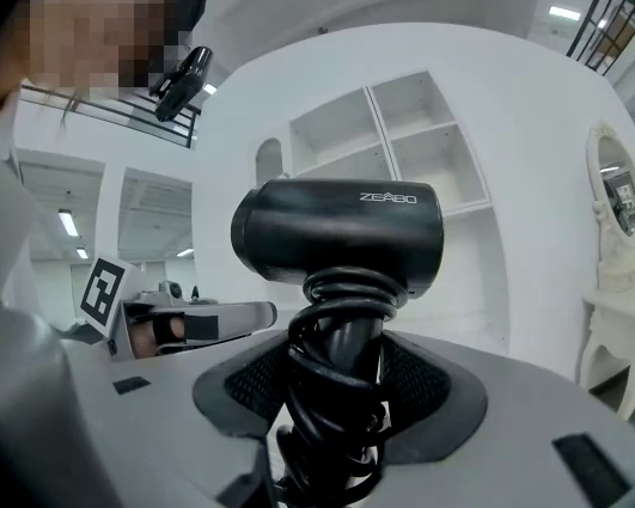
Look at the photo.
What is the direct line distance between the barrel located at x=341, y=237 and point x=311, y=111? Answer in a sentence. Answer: The estimated distance from point x=311, y=111 to the barrel located at x=341, y=237 is 934 millimeters.
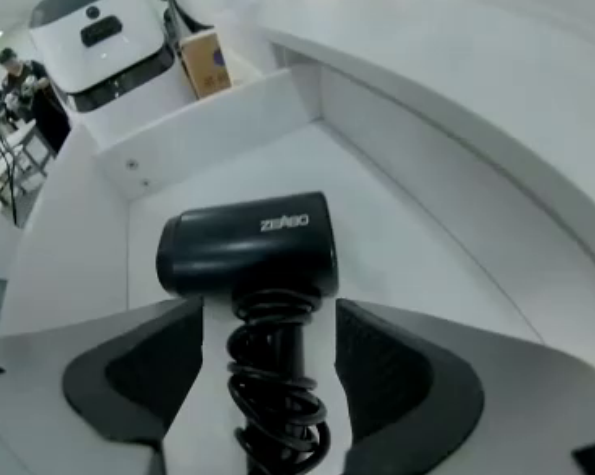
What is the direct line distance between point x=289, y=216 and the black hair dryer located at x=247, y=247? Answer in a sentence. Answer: The estimated distance from the black hair dryer located at x=247, y=247 to point x=289, y=216 is 30 millimeters.
